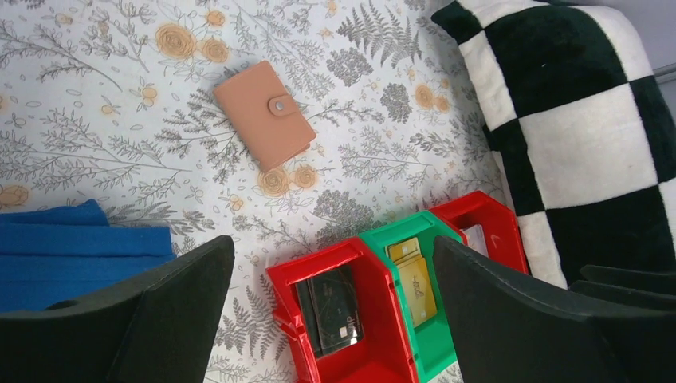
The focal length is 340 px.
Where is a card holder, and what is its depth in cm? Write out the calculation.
Pixel: (271, 125)
Endpoints: (238, 73), (291, 157)
Size in pixels = √((291 - 238)² + (157 - 73)²) = 99 px
Actual size ≈ 10.6 cm
Depth = focal length · actual size / size in pixels = 340 · 10.6 / 99 = 36.4 cm
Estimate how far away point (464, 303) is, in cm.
11.4
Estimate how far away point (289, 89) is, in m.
0.429
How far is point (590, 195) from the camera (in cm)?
49.6
